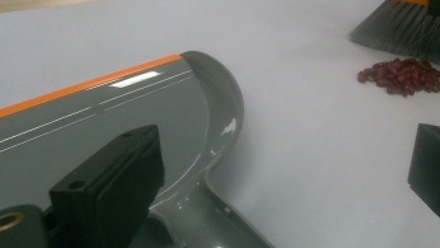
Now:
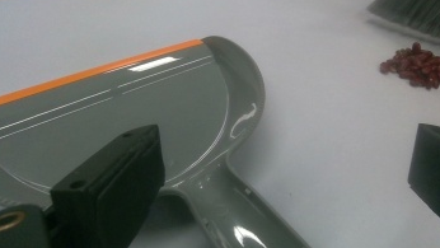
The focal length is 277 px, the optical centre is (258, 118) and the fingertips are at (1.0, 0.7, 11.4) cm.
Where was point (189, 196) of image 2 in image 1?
[167, 219]
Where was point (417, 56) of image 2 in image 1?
[393, 65]
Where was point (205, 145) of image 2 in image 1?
[185, 163]
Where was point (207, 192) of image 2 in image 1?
[186, 213]
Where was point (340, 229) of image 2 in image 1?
[324, 242]
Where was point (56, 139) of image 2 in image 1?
[33, 160]
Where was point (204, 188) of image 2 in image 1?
[183, 209]
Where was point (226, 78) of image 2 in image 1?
[206, 92]
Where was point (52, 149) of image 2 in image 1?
[28, 171]
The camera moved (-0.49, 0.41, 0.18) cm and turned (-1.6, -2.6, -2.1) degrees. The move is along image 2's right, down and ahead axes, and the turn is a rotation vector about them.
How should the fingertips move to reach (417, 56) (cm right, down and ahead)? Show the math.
Same point in image 1: (393, 65)
Lens distortion: small
Without the rotation = (393, 65) rotated by (1.6, 2.6, 2.1) degrees = (412, 61)
Shift in x = 412 - 417 = -5 px, too small to triangulate
Depth by eye ~ 27.9 cm
Right of the camera ~ 16.2 cm
Down from the camera ~ -6.3 cm
From the fingertips = (right, down, depth) - fingertips = (16.2, -6.3, 27.9) - (1.0, 0.7, 11.4) = (15.2, -7.0, 16.5) cm
Between the fingers? no
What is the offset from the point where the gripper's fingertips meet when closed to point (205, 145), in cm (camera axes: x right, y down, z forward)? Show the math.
Same point in image 1: (185, 163)
Lens distortion: small
Without the rotation = (185, 163) rotated by (1.6, 2.6, 2.1) degrees = (197, 152)
Shift in x = 197 - 205 = -8 px, too small to triangulate
Depth by eye ~ 18.0 cm
Right of the camera = (x - centre x) * depth / focal length = (205 - 258) * 18.0 / 277 = -3.4 cm
Down from the camera = (y - centre y) * depth / focal length = (145 - 118) * 18.0 / 277 = 1.8 cm
From the fingertips = (right, down, depth) - fingertips = (-3.4, 1.8, 18.0) - (1.0, 0.7, 11.4) = (-4.4, 1.1, 6.6) cm
Between the fingers? no
